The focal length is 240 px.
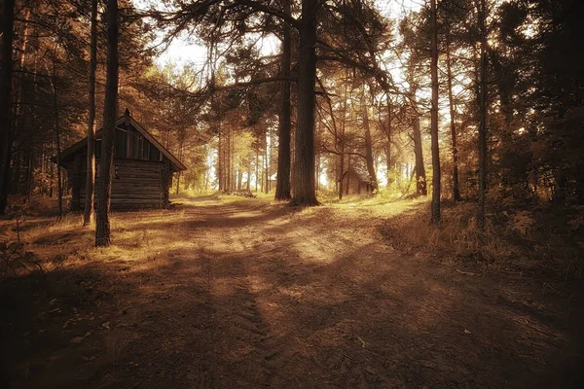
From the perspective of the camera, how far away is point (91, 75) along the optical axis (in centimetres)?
908

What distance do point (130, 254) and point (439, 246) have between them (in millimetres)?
7725

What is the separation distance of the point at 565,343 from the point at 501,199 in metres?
7.63

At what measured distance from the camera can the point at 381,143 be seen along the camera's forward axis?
27.1 m

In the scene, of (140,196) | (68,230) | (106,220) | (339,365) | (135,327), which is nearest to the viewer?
(339,365)

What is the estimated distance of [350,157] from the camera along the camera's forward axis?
34.1 metres

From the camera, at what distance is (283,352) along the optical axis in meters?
2.66

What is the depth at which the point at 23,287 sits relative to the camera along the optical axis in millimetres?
3713

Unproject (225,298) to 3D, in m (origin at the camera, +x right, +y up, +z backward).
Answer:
(-1.08, -1.68, -3.88)

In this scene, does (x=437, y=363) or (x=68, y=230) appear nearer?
(x=437, y=363)

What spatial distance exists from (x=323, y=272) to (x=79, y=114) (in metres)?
18.7

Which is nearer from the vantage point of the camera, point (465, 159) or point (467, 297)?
point (467, 297)

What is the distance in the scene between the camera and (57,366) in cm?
226

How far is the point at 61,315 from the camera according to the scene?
3.17 meters

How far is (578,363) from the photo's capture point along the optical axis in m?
2.45

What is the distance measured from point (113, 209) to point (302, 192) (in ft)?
39.5

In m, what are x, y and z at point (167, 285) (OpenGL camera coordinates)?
(-2.20, -1.62, -4.26)

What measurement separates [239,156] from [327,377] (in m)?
42.2

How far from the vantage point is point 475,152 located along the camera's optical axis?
11.1 m

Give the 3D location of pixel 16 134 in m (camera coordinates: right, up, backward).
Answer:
(-16.12, 3.50, -14.02)

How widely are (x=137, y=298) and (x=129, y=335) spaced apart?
42.1 inches

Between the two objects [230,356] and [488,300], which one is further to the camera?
[488,300]

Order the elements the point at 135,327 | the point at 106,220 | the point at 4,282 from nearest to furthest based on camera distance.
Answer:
the point at 135,327 < the point at 4,282 < the point at 106,220
